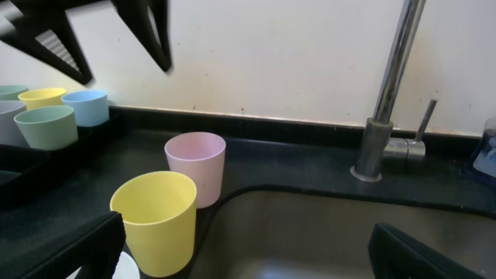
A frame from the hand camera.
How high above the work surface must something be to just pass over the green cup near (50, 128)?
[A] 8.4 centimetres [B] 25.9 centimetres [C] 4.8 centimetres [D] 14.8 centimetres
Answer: [A]
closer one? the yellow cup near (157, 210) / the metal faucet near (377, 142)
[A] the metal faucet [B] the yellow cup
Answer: [B]
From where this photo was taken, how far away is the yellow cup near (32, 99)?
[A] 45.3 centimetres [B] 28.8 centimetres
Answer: [A]
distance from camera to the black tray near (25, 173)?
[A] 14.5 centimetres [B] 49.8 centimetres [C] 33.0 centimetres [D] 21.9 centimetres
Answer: [C]
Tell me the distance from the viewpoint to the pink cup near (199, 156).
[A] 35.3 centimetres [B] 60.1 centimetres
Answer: [A]
